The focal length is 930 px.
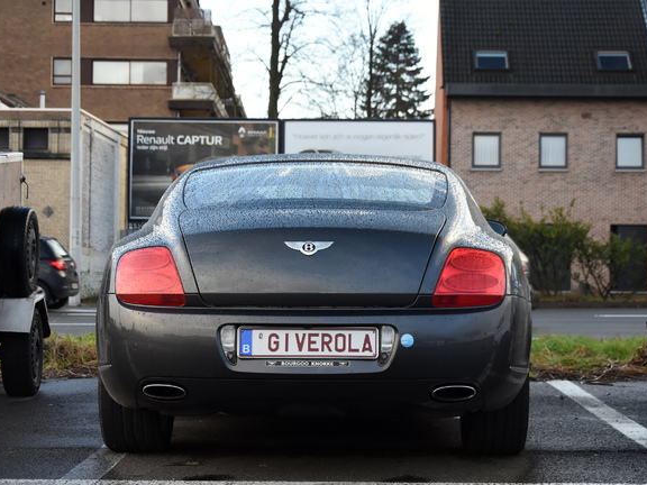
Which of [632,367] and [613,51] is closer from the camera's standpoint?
[632,367]

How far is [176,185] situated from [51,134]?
79.2 ft

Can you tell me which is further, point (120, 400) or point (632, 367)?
point (632, 367)

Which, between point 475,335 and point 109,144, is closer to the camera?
point 475,335

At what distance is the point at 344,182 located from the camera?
455 centimetres

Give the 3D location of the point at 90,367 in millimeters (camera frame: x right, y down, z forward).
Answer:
(-1890, 1016, 7555)

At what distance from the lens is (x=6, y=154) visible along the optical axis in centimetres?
630

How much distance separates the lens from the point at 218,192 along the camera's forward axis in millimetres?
4427

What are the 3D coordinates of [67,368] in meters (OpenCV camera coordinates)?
(-2.07, 1.03, 7.56)

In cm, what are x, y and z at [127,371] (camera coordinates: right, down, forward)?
(-80, 53, 381)

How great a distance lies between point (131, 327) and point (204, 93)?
128ft

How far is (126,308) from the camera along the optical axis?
3.83 meters

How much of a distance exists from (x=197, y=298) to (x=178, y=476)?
76 cm

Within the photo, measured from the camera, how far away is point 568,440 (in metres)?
4.76

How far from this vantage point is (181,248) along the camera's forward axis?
389 centimetres

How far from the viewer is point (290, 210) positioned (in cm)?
403

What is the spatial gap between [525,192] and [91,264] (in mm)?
14971

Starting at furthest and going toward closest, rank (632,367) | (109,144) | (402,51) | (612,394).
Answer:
1. (402,51)
2. (109,144)
3. (632,367)
4. (612,394)

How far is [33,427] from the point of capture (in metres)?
5.12

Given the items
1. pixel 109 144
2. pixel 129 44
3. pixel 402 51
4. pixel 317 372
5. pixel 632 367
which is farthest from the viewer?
pixel 402 51

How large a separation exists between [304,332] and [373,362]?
0.97 feet

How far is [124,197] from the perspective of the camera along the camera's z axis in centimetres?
3261

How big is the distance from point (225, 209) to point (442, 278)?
1017 millimetres
